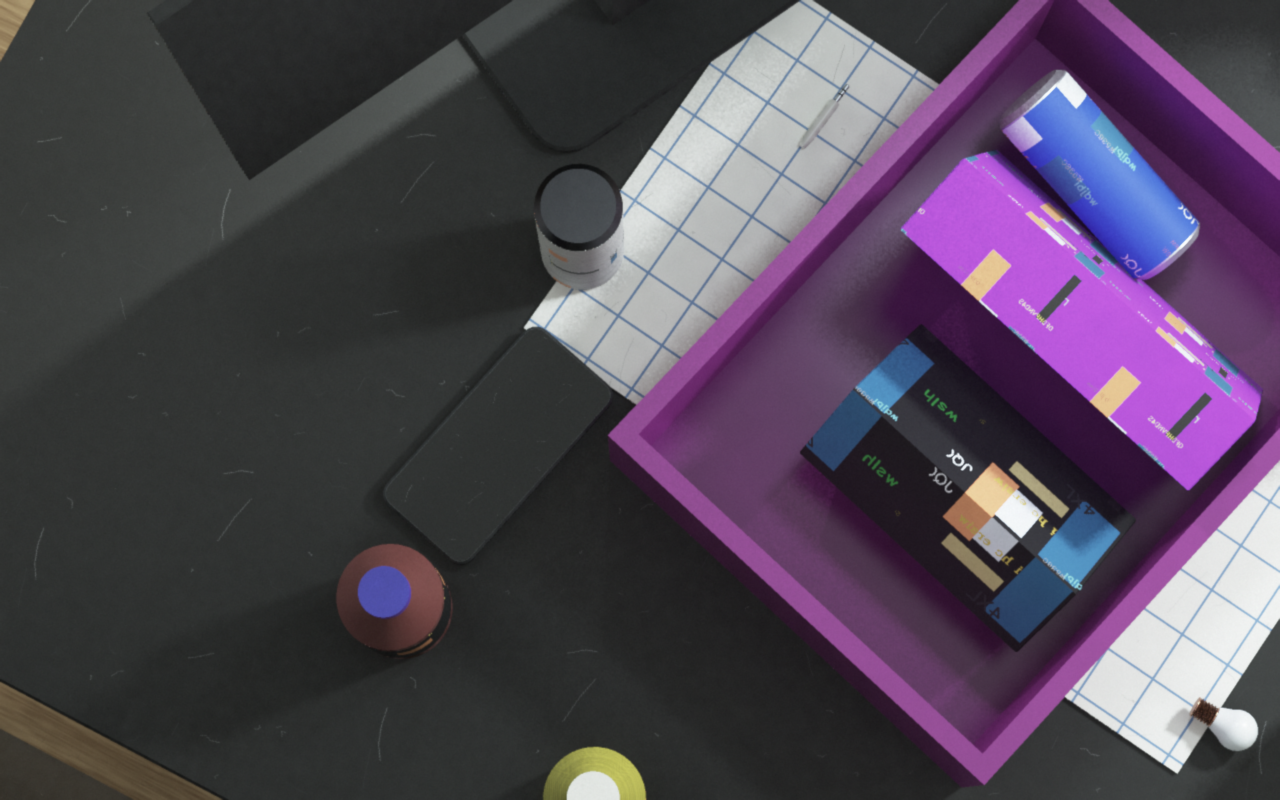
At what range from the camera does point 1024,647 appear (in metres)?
1.805

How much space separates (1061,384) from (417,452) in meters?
0.410

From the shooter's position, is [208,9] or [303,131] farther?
[303,131]

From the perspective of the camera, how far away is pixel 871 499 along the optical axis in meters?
1.749

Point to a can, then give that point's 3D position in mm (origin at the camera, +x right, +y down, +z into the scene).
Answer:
(1100,175), at (280, -137, 1756)

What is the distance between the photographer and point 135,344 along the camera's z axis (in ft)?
6.023

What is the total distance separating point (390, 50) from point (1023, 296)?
397 mm

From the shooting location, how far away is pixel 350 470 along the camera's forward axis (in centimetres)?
182.4

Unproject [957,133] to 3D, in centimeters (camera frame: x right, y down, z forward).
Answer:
(20.4, -17.1, 185.3)

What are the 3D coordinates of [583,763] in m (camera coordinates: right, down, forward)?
(-0.033, 0.211, 1.676)

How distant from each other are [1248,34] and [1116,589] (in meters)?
0.373

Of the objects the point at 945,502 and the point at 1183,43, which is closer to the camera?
the point at 945,502

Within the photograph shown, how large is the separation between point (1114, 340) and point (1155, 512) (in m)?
0.187

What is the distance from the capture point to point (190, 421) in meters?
1.829

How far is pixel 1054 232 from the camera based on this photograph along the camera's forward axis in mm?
1700

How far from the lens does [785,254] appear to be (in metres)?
1.722

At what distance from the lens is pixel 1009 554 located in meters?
1.713

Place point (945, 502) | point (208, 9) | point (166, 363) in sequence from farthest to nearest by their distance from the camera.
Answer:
point (166, 363)
point (945, 502)
point (208, 9)
